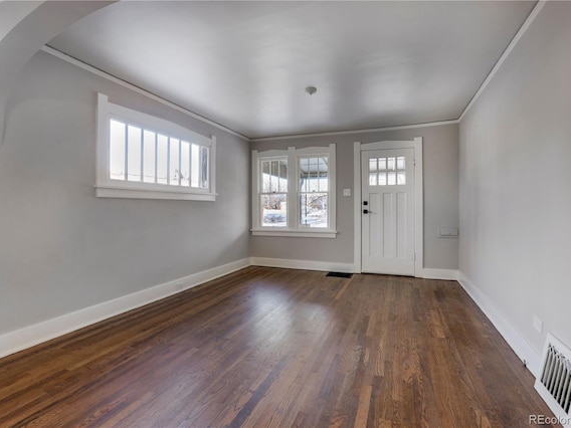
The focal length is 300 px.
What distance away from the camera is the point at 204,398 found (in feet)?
5.63

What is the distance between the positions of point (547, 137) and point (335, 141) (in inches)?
141

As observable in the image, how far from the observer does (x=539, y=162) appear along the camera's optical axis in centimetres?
201

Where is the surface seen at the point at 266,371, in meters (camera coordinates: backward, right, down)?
(-2.03, -0.13, 1.08)

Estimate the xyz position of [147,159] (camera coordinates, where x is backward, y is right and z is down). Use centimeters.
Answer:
(-346, -165, -65)

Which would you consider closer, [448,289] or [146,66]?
[146,66]

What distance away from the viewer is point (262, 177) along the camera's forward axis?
229 inches

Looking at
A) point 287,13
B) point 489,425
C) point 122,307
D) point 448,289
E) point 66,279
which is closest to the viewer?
point 489,425

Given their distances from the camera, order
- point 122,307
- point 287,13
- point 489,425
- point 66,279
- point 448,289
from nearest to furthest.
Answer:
point 489,425
point 287,13
point 66,279
point 122,307
point 448,289

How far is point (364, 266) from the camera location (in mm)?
5185

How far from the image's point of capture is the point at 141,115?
330 centimetres

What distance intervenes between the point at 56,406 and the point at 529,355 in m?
2.99

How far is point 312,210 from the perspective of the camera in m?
5.53

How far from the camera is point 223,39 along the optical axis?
239cm

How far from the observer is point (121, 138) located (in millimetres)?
3144

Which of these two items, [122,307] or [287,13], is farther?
[122,307]

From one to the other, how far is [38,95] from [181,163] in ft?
5.81

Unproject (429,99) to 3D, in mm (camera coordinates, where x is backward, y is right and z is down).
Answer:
(-3794, 1793, -1425)

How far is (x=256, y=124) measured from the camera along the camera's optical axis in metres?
4.77

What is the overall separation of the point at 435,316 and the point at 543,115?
204 centimetres

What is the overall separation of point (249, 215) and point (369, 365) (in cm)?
400

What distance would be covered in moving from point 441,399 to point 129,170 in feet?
11.2

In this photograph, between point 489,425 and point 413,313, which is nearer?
point 489,425
